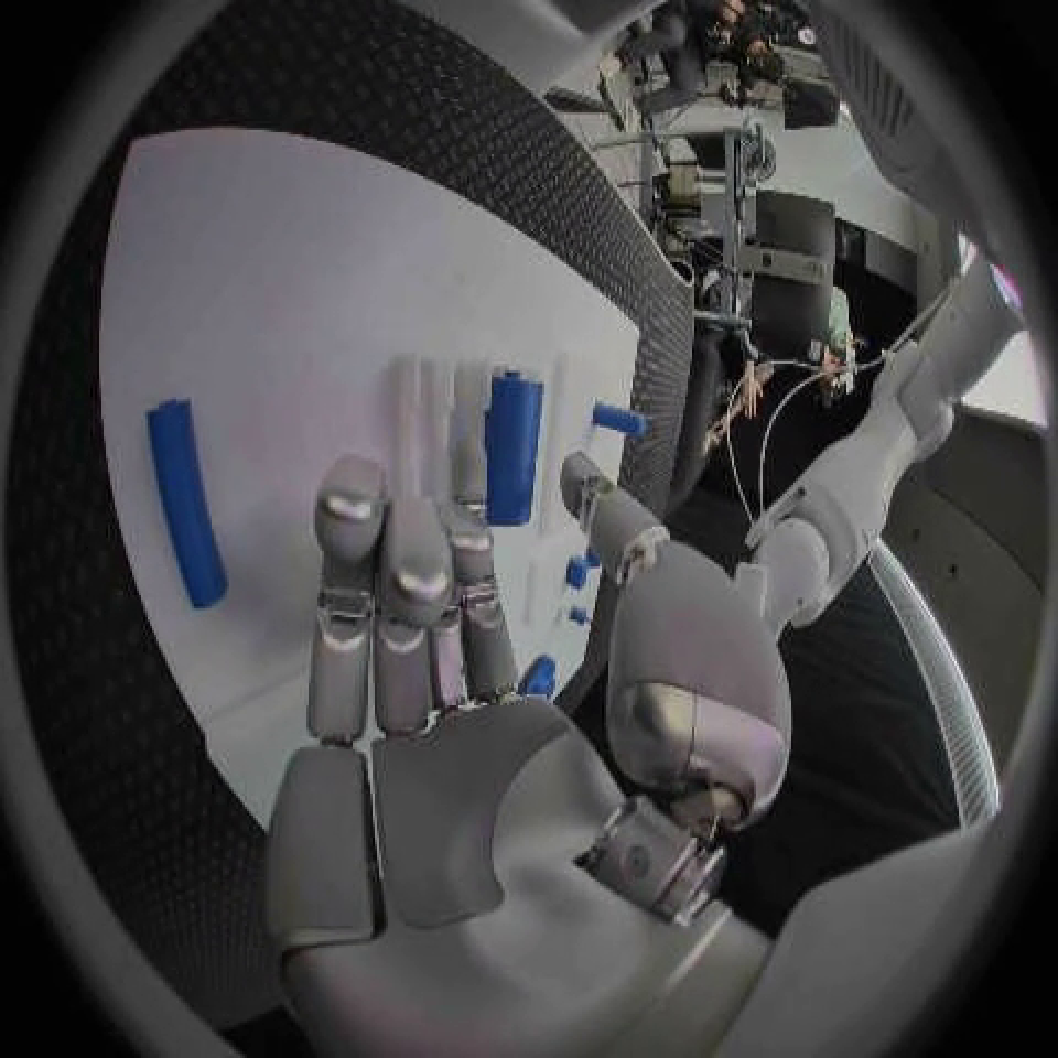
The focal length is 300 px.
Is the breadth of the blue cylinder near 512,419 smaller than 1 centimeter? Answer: no
